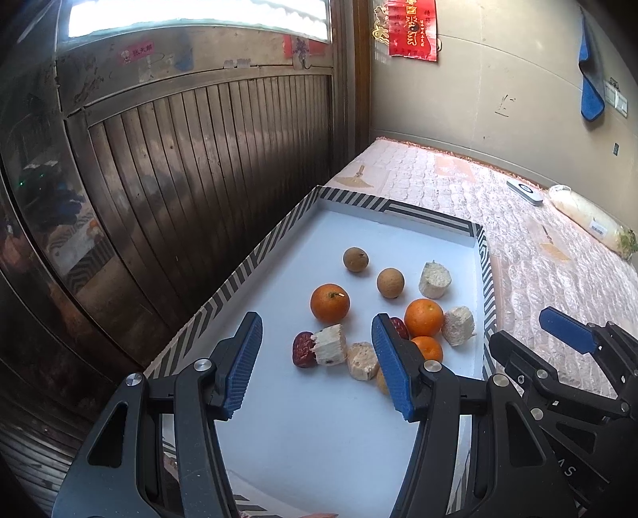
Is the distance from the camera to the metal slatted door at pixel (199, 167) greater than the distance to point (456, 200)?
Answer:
No.
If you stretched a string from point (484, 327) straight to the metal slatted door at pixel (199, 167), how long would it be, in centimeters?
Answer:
Around 37.7 cm, point to point.
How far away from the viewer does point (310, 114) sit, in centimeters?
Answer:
I'd estimate 51.3 cm.
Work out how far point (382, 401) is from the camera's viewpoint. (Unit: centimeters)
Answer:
About 15.4 cm.
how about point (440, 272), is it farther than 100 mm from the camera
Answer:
Yes.
